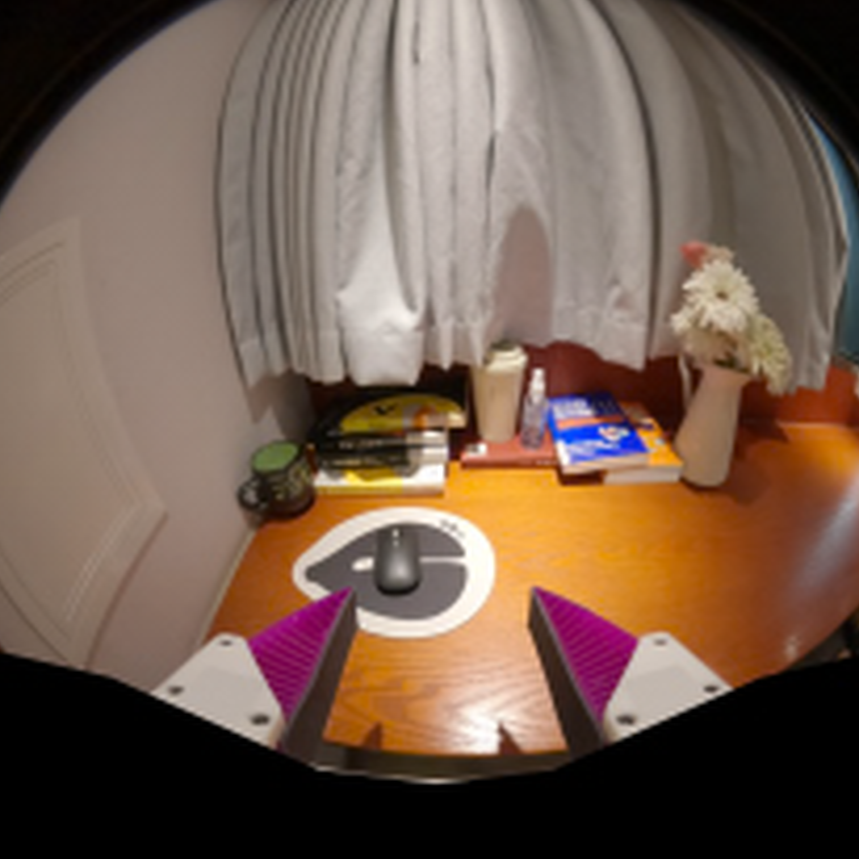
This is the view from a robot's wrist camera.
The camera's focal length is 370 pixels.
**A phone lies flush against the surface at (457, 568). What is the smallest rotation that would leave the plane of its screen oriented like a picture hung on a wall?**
approx. 89 degrees

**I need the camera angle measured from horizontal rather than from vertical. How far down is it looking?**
approx. 31 degrees

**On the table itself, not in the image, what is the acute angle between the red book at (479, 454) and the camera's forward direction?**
approx. 81 degrees

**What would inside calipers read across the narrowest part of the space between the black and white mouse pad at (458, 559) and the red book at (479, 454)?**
approx. 11.0 centimeters

